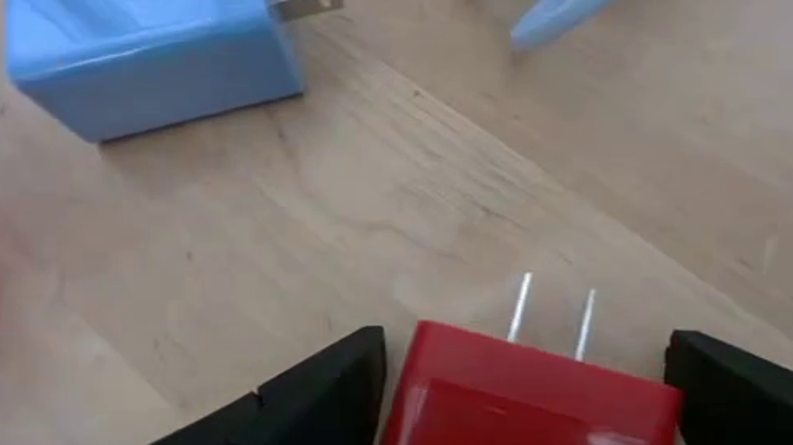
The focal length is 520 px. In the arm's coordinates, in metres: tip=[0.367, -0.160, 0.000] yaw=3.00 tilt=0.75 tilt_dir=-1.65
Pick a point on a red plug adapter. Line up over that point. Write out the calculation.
Red plug adapter: pixel (516, 439)
Where the gripper would land: (522, 346)
Gap right in the image ≈ -0.002 m
Gap up in the image ≈ -0.020 m
Image right, in the arm's axes = (cos(yaw), sin(yaw)) = (cos(3.00), sin(3.00)) = (-0.990, 0.141)
Image up, in the arm's axes = (-sin(yaw), cos(yaw)) = (-0.141, -0.990)
Move = gap right × image right + gap up × image up = -0.002 × (-0.990, 0.141) + (-0.020) × (-0.141, -0.990) = (0.005, 0.020) m
New position = tip + move = (0.367, -0.160) + (0.005, 0.020) = (0.372, -0.140) m
Length of the move = √(0.005² + 0.020²) = 0.021 m
Lined up before the move (within 0.02 m)? 0.021 ≥ 0.02, so no
